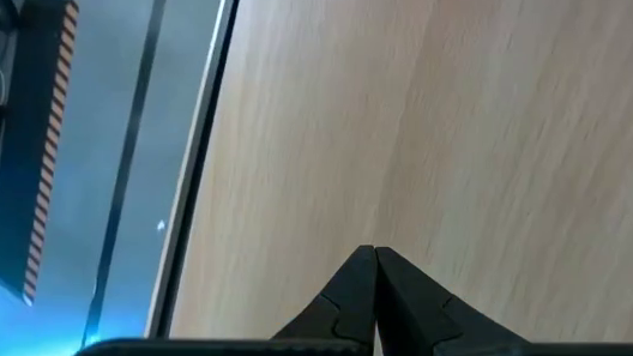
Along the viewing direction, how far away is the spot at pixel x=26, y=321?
That's 1.98 meters.
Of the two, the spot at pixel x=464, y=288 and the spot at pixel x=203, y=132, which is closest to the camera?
That would be the spot at pixel x=464, y=288.
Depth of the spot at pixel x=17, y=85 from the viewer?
2.09 meters or so.
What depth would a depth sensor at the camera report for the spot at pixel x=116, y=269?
It's roughly 1.65 meters from the lens.
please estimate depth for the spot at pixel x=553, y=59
About 0.11 meters.
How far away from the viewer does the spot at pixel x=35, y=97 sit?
2.00 meters or so.
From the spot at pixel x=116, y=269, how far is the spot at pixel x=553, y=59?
Just about 1.83 meters.
